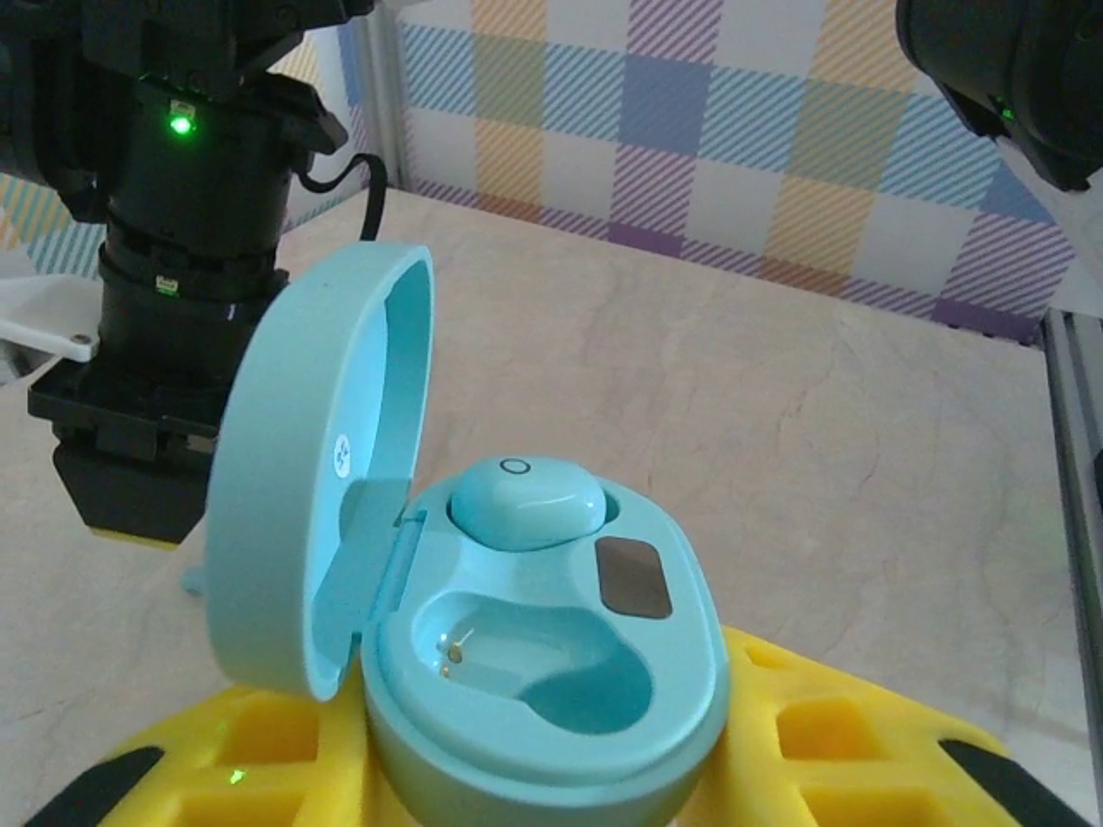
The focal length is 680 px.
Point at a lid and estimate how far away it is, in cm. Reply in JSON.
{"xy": [316, 457], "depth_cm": 5.3}
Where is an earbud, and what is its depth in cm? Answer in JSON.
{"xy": [514, 503], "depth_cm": 8.6}
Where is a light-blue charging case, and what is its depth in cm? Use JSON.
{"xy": [519, 659], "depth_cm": 7.2}
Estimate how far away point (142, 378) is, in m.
0.248
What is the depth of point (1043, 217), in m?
0.589
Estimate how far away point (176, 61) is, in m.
0.183
